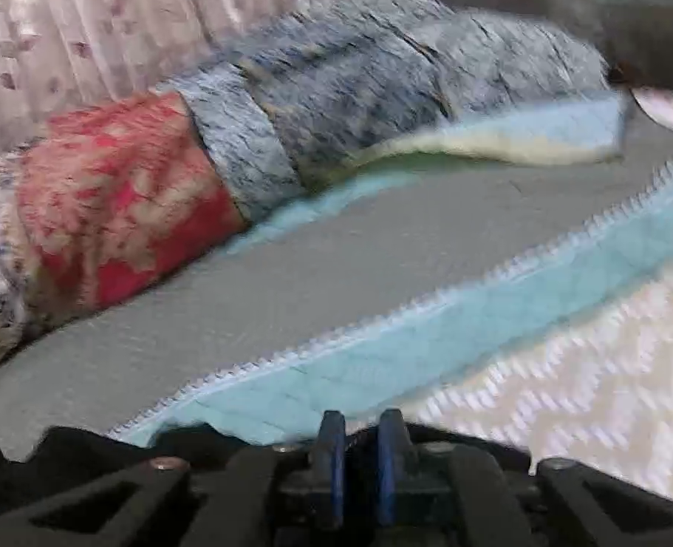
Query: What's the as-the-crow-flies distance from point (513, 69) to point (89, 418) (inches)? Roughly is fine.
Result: Approximately 26 in.
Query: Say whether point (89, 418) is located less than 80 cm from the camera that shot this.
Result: Yep.
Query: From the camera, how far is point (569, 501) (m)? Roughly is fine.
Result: Approximately 0.07 m.
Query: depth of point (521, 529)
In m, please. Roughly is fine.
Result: Approximately 0.06 m.
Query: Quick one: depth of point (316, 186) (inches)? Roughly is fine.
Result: Approximately 28 in.
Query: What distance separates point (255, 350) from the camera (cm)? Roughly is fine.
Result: Approximately 43 cm.
